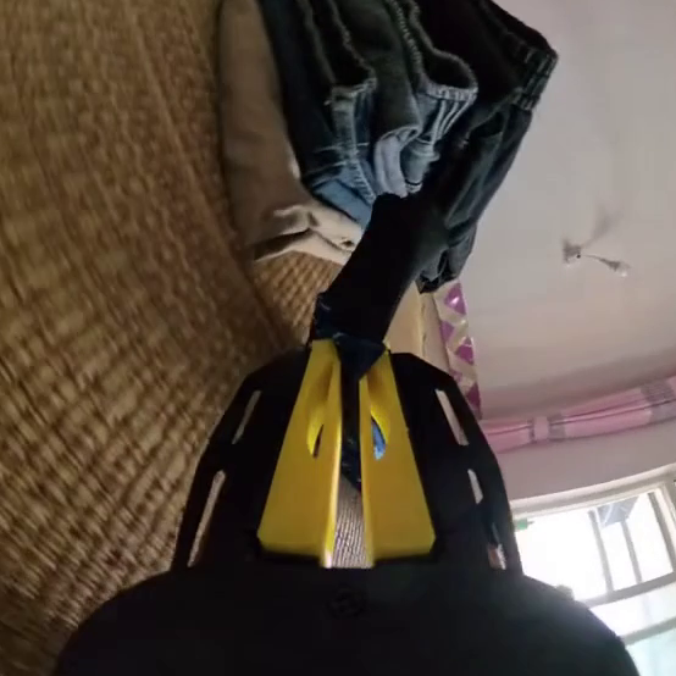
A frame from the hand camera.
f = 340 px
* **camera depth of point x=544, y=270 (inches):** 98.8
* **point x=173, y=259 distance from lens (inches):** 10.0
* **point x=287, y=153 depth estimate (inches):** 12.6
* **nearer the camera, point x=654, y=348 or point x=242, y=234:** point x=242, y=234
